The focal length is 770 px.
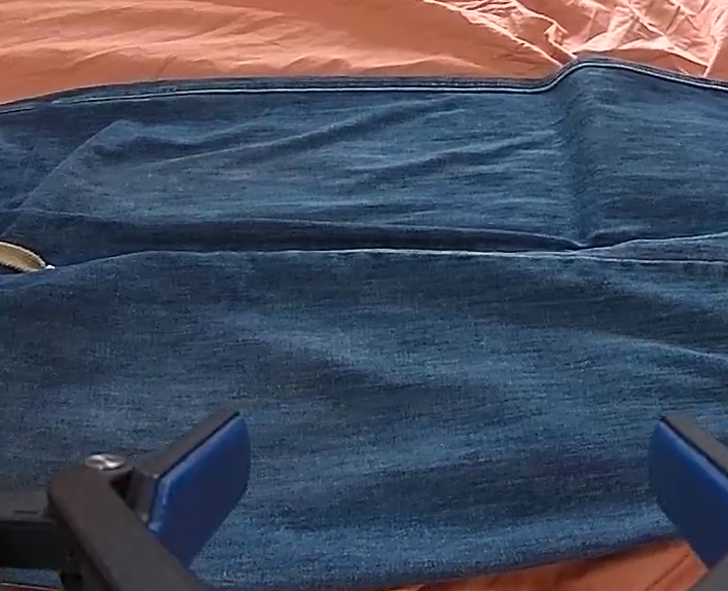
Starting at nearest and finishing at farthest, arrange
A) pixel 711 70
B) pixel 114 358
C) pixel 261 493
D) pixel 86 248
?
pixel 261 493
pixel 114 358
pixel 86 248
pixel 711 70

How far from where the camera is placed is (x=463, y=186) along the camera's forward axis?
0.53m

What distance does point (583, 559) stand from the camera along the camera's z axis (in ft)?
1.11

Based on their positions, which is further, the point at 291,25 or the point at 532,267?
the point at 291,25

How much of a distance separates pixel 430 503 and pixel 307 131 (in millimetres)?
324

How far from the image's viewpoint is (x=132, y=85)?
634 millimetres

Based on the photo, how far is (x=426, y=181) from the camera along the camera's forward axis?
1.745 feet

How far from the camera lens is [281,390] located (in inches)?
16.61

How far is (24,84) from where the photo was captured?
0.66 meters

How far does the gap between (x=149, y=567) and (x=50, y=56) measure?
71.1cm

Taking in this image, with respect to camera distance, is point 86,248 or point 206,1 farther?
point 206,1

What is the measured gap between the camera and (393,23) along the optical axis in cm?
66.7

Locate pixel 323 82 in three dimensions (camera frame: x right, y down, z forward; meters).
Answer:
(-0.035, -0.174, 0.616)

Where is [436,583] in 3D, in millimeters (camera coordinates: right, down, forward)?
(31, 134, 338)

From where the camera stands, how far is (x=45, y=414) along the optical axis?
41.6 centimetres

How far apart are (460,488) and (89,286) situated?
249 mm

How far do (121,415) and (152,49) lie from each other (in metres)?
0.39

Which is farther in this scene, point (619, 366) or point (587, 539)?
point (619, 366)

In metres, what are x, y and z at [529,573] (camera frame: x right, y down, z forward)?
(0.074, 0.131, 0.338)

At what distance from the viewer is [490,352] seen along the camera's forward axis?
42.1 centimetres

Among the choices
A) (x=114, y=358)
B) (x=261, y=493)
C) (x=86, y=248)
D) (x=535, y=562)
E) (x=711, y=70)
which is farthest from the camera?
(x=711, y=70)

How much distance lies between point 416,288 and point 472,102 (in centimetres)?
20.6

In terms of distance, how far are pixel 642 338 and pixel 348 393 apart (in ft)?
0.55
